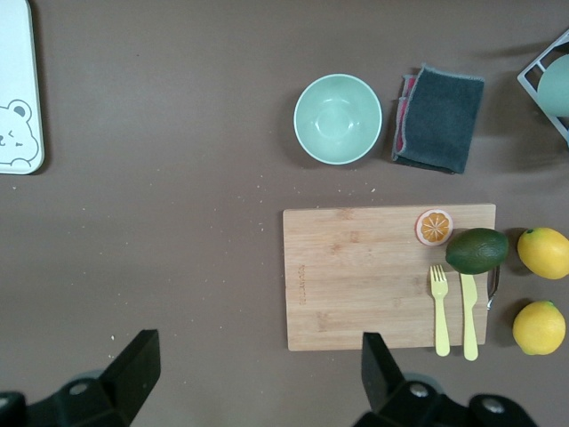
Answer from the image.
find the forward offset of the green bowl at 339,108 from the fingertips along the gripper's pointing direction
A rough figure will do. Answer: 35 centimetres
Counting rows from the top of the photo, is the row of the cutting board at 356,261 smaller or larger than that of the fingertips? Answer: smaller
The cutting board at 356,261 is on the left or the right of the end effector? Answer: right
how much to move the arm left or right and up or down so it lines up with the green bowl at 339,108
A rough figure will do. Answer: right: 9 centimetres; up: 17 centimetres
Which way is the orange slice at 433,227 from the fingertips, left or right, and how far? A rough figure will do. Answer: right: 24 centimetres
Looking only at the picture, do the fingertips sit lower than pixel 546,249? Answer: yes
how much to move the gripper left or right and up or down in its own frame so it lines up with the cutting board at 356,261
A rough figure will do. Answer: right: 12 centimetres; down: 6 centimetres
